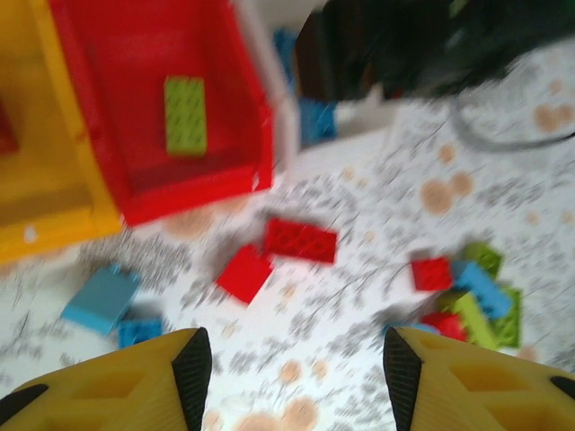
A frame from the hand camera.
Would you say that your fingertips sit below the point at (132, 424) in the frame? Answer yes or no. No.
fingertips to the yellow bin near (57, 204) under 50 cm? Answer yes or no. Yes.
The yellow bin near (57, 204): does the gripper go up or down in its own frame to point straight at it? Down.
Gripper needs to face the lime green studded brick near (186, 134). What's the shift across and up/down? Left by 9.0 cm, up by 0.6 cm.
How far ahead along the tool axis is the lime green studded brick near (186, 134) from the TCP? 22.3 cm.
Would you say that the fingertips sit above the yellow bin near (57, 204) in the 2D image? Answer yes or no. No.
